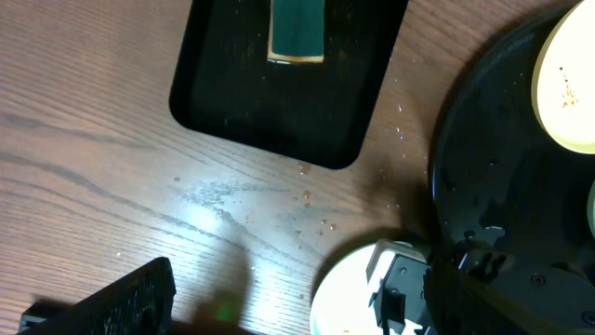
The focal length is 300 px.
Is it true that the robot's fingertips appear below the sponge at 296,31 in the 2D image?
yes
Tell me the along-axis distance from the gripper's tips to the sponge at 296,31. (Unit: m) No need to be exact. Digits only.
0.24
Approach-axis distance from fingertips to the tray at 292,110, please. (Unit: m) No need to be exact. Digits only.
0.25
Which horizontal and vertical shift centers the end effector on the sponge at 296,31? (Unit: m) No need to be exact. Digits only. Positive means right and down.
[+0.00, -0.06]
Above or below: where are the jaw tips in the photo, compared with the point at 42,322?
above
